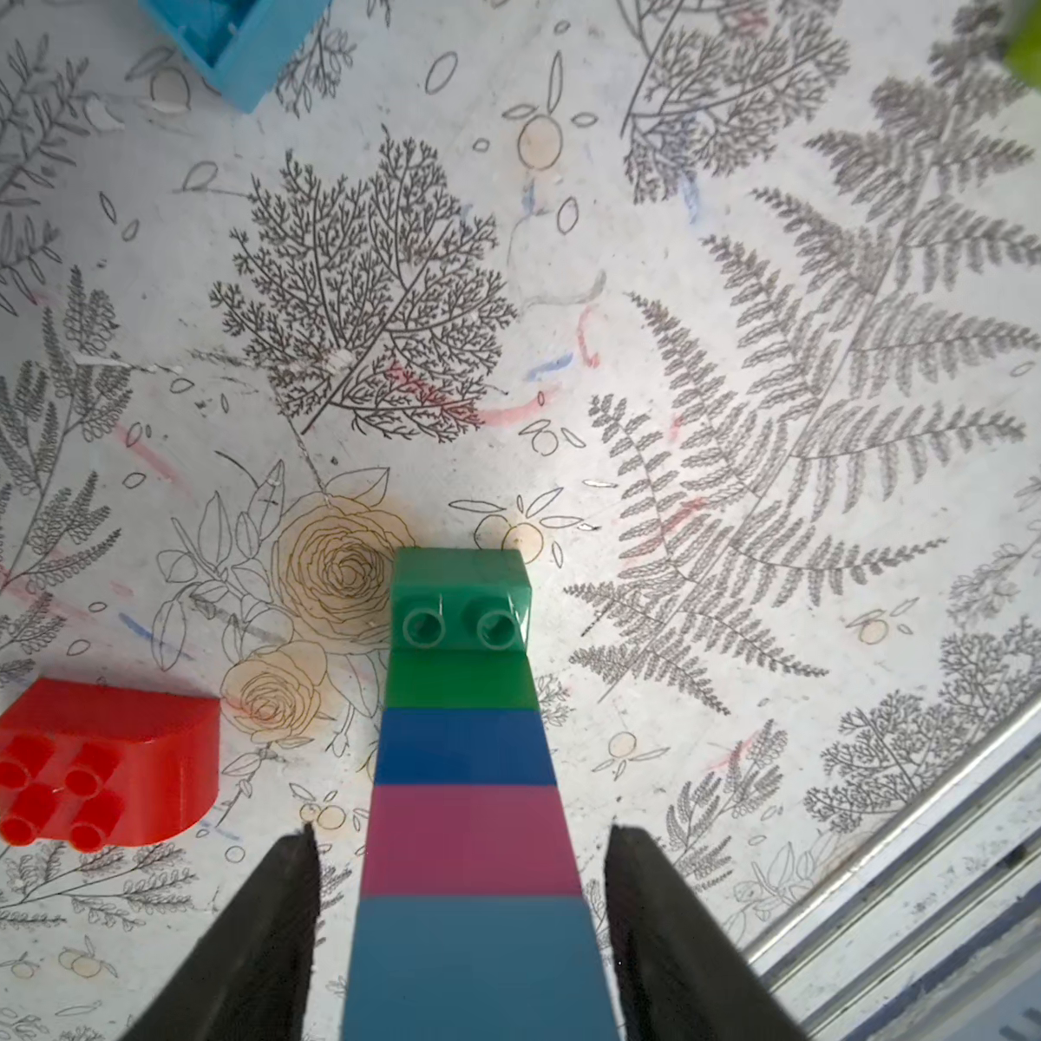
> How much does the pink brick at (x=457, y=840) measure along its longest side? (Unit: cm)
roughly 3 cm
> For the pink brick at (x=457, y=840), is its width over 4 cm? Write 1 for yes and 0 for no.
0
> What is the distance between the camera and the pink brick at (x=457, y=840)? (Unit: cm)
roughly 9 cm
